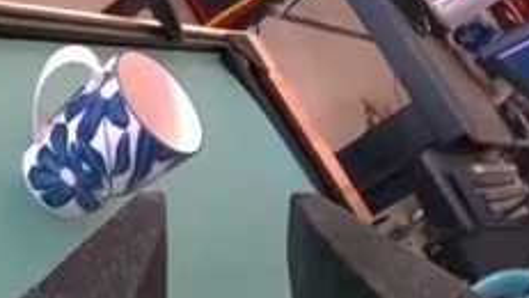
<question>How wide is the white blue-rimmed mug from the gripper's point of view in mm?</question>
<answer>114</answer>
